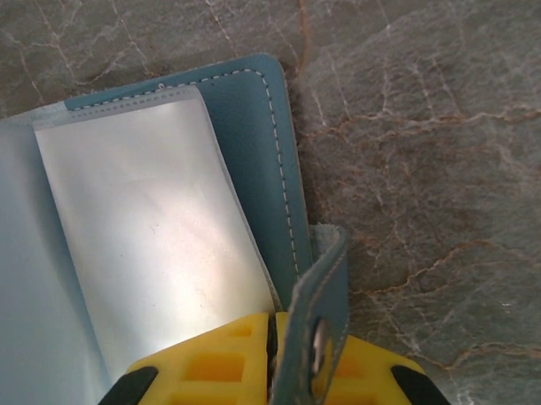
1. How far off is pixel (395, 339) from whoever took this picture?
~88 millimetres.
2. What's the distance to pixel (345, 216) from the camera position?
~84 millimetres.
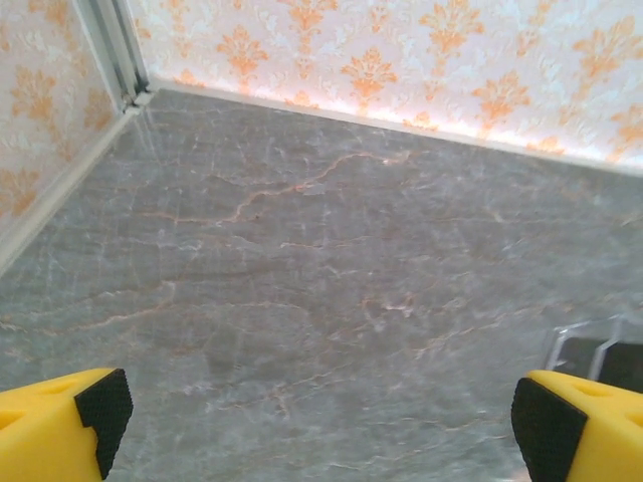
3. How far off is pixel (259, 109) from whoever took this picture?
~438 millimetres.
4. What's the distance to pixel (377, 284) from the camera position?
~306 millimetres.
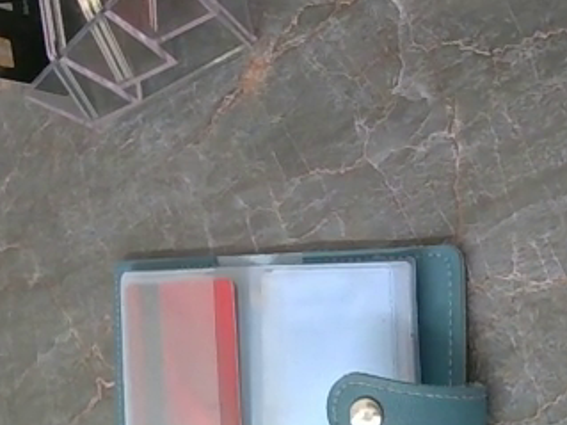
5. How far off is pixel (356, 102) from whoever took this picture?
~233 millimetres.
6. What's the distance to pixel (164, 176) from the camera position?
~291 millimetres.
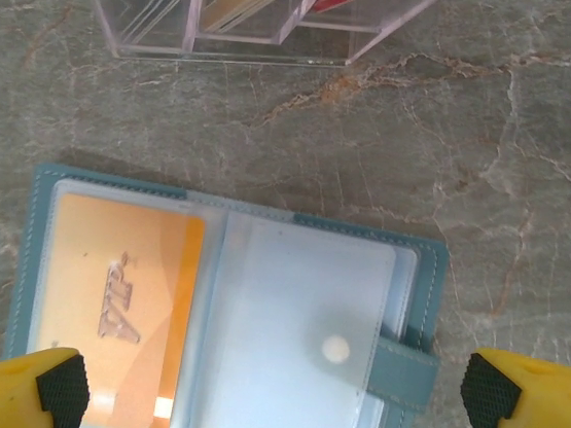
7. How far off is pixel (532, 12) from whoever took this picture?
~146 millimetres.
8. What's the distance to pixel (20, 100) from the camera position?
~159 millimetres.
